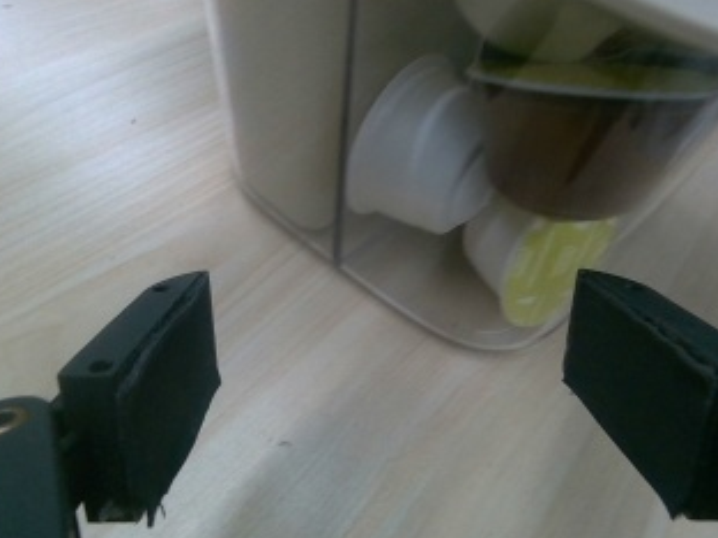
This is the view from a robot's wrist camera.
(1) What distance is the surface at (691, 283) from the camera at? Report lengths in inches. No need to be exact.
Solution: around 8 in
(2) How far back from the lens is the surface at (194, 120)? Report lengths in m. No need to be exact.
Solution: around 0.23 m
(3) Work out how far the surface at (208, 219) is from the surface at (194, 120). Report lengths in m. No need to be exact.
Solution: around 0.07 m
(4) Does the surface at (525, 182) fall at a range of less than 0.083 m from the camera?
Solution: no
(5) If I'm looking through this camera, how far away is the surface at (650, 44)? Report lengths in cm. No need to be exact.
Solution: around 9 cm
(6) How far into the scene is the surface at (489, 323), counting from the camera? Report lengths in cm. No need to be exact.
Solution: around 17 cm
